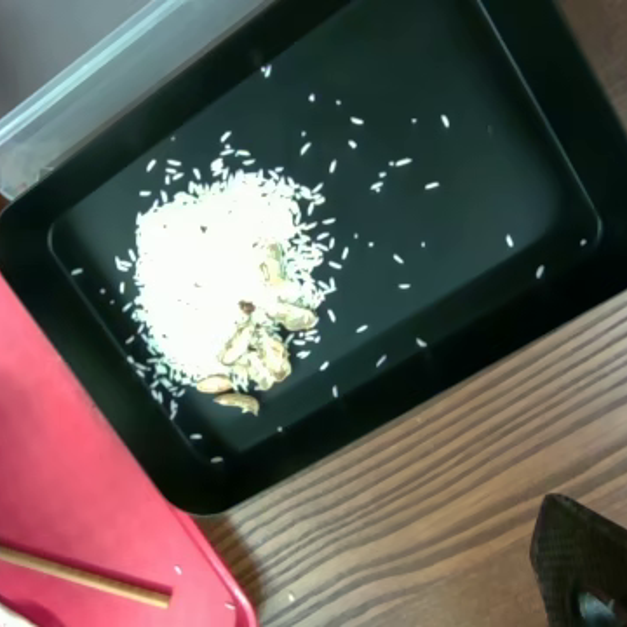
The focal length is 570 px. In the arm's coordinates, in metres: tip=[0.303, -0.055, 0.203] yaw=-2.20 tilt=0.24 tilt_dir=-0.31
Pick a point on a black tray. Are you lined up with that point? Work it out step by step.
Black tray: pixel (472, 61)
Going straight down, the gripper lands at: (293, 299)
Error right in the image ≈ 0.083 m
Error up in the image ≈ 0.116 m
Image right, in the arm's axes = (cos(yaw), sin(yaw)) = (cos(-2.20), sin(-2.20)) = (-0.589, -0.808)
Image up, in the arm's axes = (-sin(yaw), cos(yaw)) = (0.808, -0.589)
Move = error right × image right + error up × image up = 0.083 × (-0.589, -0.808) + 0.116 × (0.808, -0.589) = (0.045, -0.135) m
New position = tip + move = (0.303, -0.055) + (0.045, -0.135) = (0.348, -0.190) m
Length of the move = √(0.045² + (-0.135)²) = 0.142 m
Lined up (within 0.02 m)? 0.142 ≥ 0.02, so no
